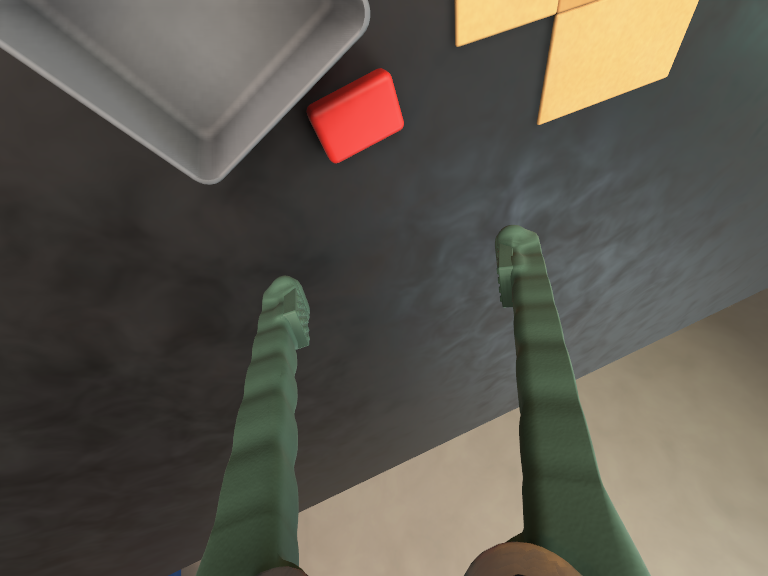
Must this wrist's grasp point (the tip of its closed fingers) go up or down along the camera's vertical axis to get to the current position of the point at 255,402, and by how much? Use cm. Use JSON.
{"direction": "down", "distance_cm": 3.9}

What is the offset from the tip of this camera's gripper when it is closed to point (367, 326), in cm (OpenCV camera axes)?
(-2.7, 5.5, 24.6)

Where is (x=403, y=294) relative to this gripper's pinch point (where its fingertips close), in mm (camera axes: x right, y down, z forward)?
(16, 15, 229)

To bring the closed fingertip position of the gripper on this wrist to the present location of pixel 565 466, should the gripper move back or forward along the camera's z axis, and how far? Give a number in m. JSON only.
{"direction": "back", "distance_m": 0.115}

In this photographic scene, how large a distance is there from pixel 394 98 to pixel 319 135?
56 mm

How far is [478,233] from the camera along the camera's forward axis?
1.235 ft

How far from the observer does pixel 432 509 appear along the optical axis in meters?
2.231

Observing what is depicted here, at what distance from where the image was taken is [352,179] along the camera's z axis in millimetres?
276

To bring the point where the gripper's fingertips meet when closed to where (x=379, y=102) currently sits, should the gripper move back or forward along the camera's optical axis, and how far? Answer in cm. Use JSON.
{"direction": "forward", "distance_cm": 5.2}

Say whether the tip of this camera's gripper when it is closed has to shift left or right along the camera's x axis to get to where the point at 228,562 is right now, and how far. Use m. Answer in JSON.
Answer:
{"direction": "left", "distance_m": 0.033}

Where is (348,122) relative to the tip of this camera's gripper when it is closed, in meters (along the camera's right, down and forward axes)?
(-0.030, -0.103, 0.053)

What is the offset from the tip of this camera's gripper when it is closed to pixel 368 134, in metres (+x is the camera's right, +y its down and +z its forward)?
(-0.018, -0.099, 0.064)

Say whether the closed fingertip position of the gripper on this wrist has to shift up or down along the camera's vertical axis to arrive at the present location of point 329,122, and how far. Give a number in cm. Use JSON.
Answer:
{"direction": "up", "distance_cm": 10.0}

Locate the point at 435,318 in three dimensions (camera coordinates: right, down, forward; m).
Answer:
(0.070, 0.042, 0.463)

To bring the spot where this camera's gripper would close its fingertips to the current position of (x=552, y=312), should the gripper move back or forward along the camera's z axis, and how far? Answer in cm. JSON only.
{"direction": "back", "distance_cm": 7.6}

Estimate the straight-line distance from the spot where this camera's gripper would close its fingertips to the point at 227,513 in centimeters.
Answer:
12.5

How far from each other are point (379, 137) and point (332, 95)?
0.041 meters

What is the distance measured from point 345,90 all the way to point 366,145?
3.7 cm

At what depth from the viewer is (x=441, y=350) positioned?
53.2 centimetres

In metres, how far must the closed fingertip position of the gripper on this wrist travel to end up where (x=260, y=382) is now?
0.091
